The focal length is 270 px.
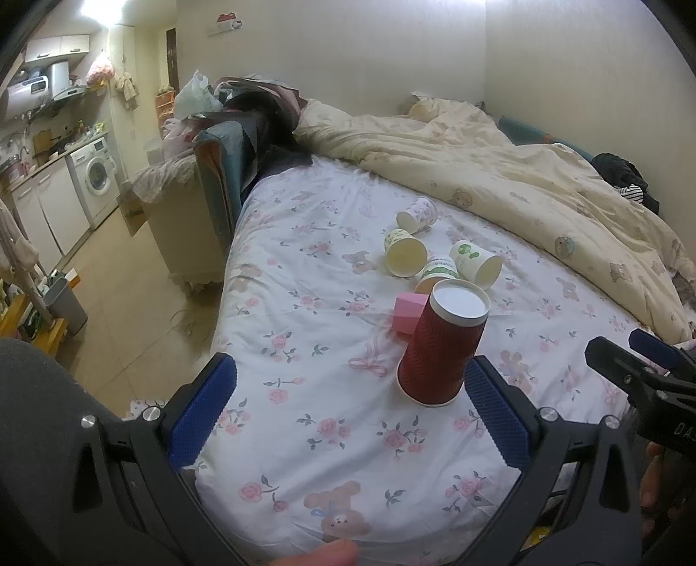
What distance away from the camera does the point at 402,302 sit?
13.20 inches

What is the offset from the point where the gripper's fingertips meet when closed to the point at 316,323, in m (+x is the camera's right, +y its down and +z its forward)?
(-0.045, 0.026, 0.231)

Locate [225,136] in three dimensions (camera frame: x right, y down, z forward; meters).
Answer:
(-0.272, -0.312, 0.481)

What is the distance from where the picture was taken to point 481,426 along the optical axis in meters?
0.24

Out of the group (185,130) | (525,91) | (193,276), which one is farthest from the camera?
(525,91)

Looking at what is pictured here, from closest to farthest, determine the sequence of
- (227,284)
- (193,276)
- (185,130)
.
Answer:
(227,284), (185,130), (193,276)

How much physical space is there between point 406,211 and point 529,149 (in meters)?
0.78

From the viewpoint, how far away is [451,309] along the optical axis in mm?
221

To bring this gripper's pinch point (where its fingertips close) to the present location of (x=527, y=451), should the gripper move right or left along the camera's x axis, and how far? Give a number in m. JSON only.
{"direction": "right", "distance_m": 0.053}

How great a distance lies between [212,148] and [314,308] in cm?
40.7

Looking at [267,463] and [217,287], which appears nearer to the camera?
[267,463]

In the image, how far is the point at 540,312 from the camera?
14.94 inches

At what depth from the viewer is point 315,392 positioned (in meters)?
0.27

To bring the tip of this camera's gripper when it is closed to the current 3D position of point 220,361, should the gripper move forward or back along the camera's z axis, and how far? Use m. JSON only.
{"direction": "back", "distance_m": 0.032}

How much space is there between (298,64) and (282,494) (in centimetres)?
181.8

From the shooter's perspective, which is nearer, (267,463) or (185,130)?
(267,463)

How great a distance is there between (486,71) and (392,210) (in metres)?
1.70

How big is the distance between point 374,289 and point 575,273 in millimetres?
460

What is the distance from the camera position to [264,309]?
0.36 meters

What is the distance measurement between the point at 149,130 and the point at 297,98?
2.71m

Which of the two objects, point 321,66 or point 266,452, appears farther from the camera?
point 321,66

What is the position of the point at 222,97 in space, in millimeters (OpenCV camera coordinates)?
(-604, -864, 953)

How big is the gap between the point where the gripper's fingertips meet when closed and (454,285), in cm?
15.9

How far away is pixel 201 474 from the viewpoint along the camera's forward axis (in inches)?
6.83

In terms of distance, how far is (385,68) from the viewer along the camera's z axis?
4.211 feet

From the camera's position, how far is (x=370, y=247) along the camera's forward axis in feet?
1.66

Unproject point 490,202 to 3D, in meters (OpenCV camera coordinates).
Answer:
(0.340, -0.186, 0.563)
